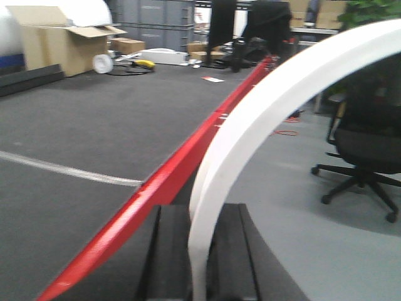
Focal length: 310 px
straight-line distance point <285, 193> to the white curved PVC pipe at <263, 106> ... 2.99 m
3D dist point <383, 233> to point <149, 158> ... 2.35 m
point <156, 51> z-depth ... 3.03 m
